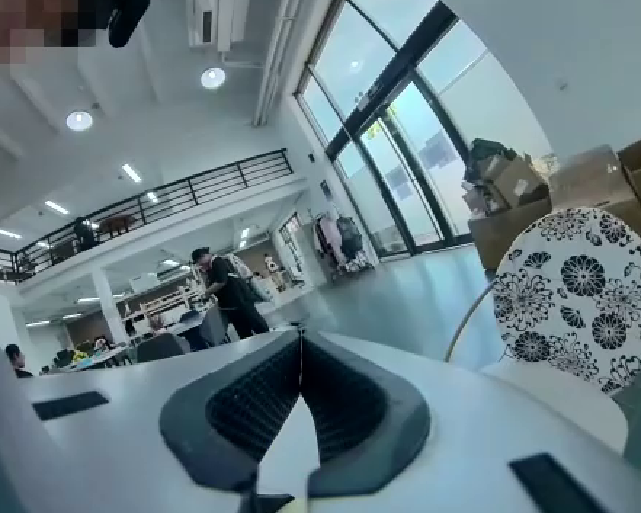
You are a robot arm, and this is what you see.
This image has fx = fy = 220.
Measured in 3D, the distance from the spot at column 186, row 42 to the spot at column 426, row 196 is 5.70 m.
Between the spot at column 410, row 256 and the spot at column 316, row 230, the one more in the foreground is the spot at column 410, row 256.
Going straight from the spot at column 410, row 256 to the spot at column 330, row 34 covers 4.35 m.
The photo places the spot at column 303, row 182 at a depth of 5.32 m.
